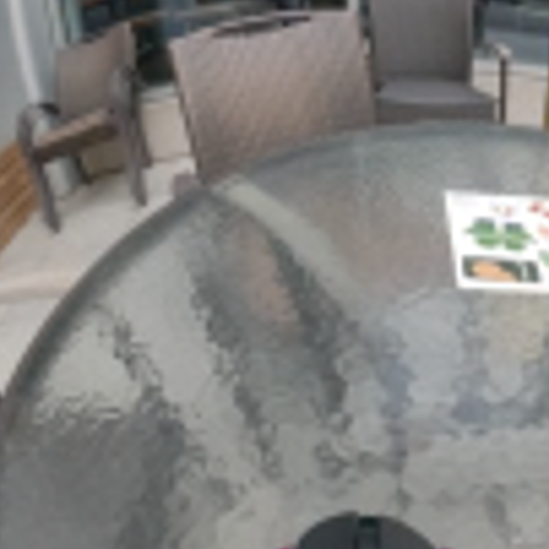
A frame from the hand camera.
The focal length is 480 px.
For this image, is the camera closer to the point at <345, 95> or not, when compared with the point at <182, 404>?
no

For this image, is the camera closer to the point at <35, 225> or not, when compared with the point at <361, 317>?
no

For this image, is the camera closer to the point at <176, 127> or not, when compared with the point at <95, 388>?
no

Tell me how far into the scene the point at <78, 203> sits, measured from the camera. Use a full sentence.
The point at <78, 203> sits 106.0 inches from the camera.

